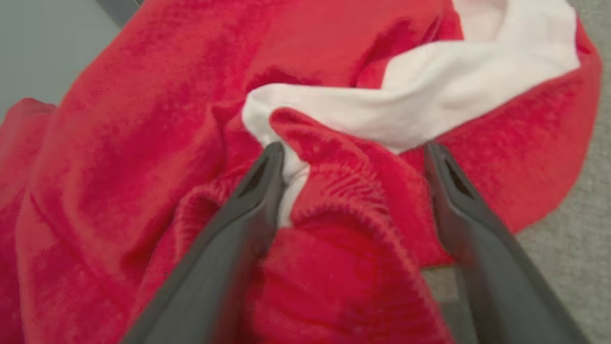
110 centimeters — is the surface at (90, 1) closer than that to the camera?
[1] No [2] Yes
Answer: 2
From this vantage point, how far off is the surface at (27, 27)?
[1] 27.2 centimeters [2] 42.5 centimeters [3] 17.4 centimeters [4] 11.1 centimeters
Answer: 2
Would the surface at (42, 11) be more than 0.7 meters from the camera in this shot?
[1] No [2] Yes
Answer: 1
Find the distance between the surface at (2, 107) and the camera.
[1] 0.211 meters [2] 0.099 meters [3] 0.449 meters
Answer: 3
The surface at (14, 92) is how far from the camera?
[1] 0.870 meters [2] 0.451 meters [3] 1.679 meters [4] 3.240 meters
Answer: 2
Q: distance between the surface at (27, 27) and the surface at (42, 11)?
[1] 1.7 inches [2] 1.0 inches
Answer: 2
